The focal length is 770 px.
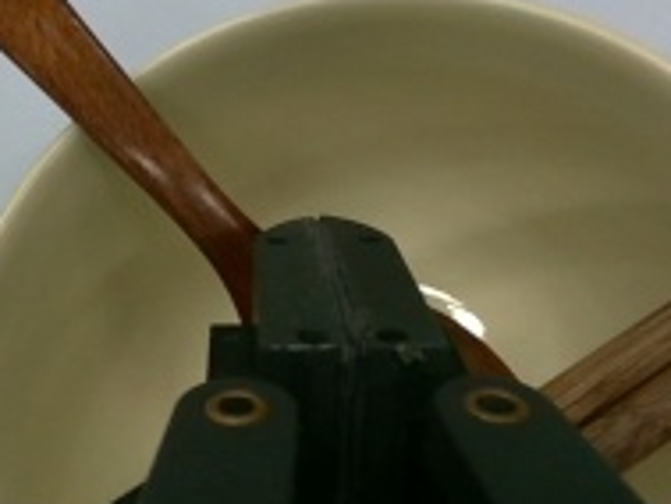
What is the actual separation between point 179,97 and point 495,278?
0.071m

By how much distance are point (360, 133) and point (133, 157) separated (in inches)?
1.73

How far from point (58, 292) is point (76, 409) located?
0.021 meters

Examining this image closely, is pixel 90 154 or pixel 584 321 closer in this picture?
pixel 90 154

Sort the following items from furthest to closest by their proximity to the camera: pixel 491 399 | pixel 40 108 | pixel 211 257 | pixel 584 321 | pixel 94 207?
pixel 40 108, pixel 584 321, pixel 94 207, pixel 211 257, pixel 491 399

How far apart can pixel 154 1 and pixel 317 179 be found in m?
0.101

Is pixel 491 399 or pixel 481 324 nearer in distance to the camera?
pixel 491 399

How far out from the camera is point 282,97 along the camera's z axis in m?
0.132

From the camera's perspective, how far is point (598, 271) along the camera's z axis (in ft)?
0.453

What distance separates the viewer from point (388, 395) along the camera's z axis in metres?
0.080

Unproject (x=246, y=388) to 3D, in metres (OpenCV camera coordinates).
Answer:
(-0.009, 0.013, 0.074)

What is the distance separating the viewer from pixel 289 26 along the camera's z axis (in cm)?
12.2

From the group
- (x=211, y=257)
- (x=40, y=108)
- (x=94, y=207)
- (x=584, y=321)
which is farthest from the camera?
(x=40, y=108)

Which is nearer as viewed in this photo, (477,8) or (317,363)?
(317,363)

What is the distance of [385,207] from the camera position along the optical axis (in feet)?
0.499

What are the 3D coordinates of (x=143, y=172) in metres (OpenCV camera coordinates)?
(-0.029, -0.012, 0.115)

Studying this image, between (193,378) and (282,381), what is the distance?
0.076 meters

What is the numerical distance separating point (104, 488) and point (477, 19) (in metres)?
0.098

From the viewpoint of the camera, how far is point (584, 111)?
0.122 meters

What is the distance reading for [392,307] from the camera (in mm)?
88

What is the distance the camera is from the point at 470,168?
14.2 cm

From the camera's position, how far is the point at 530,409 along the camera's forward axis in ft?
0.237

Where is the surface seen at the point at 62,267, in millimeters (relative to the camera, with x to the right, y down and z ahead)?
(-45, 3, 123)
